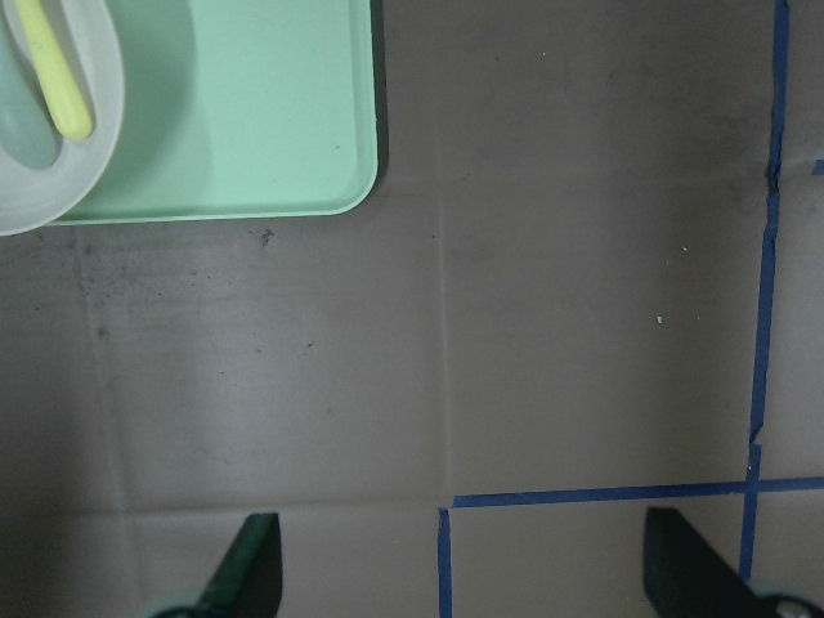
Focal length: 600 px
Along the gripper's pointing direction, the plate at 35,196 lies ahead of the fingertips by 0.25 m.
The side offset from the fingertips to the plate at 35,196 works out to 0.27 m left.
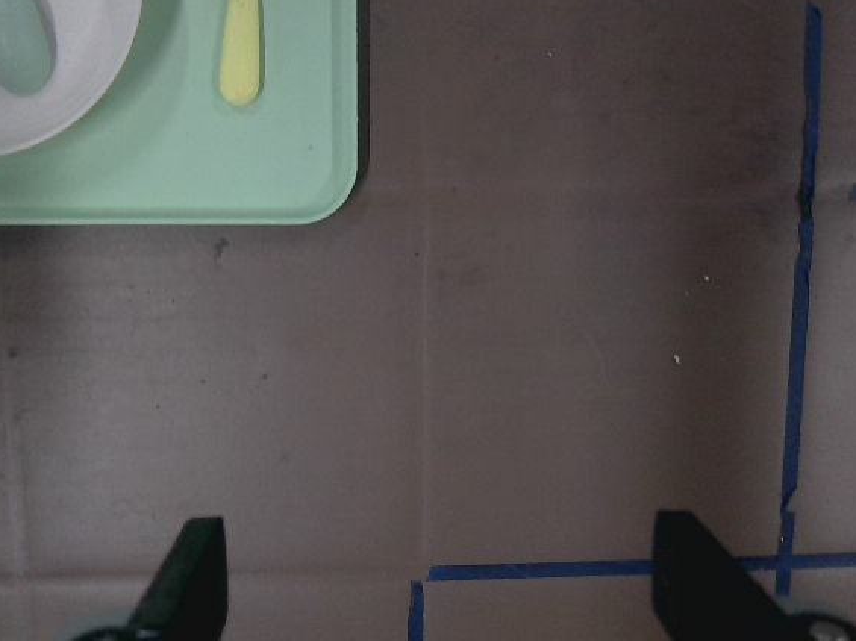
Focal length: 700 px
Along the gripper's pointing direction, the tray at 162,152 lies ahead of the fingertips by 0.26 m.
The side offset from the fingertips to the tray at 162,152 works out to 0.14 m left.
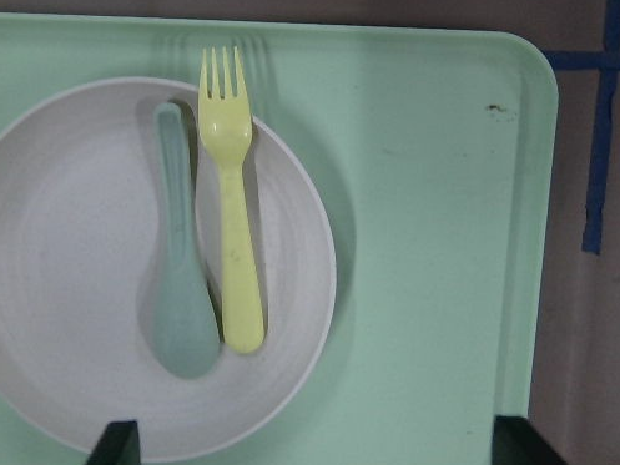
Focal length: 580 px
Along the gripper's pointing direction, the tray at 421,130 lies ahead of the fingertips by 0.16 m.
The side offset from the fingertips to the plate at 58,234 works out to 0.13 m left.
